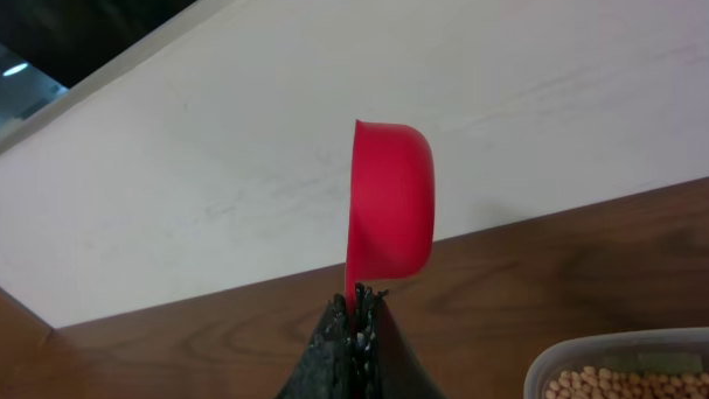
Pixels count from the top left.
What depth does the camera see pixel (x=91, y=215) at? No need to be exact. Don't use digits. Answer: Sixty-one centimetres
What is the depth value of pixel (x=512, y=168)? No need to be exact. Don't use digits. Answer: Forty-three centimetres
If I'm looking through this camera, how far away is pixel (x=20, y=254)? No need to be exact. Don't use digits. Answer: Seventy-two centimetres
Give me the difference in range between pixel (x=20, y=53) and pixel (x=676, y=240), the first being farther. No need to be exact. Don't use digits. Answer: Thirty-two centimetres
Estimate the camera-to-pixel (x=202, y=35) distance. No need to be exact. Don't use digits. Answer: Forty centimetres
